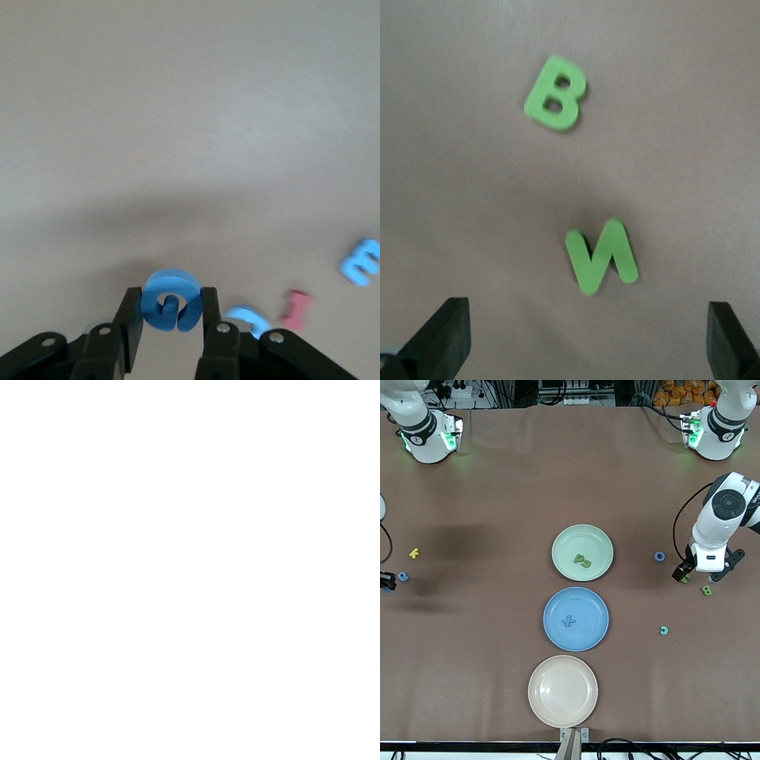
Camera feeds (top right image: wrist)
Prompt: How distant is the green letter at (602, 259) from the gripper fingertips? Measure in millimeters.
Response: 37 millimeters.

